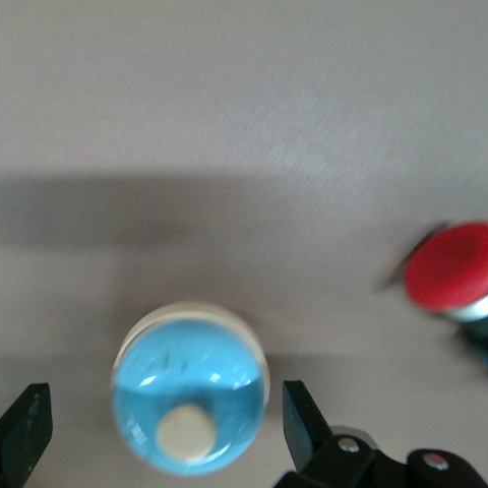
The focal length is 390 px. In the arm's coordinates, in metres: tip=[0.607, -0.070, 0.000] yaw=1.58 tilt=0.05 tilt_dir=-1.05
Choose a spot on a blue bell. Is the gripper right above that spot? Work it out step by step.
Blue bell: pixel (188, 395)
Going straight down, the gripper lands at: (166, 388)
Offset right in the image ≈ 0.010 m
Offset up in the image ≈ 0.014 m
Image right, in the arm's axes = (cos(yaw), sin(yaw)) = (cos(1.58), sin(1.58)) = (-0.009, 1.000)
Image up, in the arm's axes = (-sin(yaw), cos(yaw)) = (-1.000, -0.009)
Move = offset right × image right + offset up × image up = 0.010 × (-0.009, 1.000) + 0.014 × (-1.000, -0.009) = (-0.014, 0.010) m
Target = tip + move = (0.607, -0.070) + (-0.014, 0.010) = (0.593, -0.060) m
Distance to move = √((-0.014)² + 0.010²) = 0.017 m
Lined up (within 0.02 m)? 0.017 < 0.02, so yes
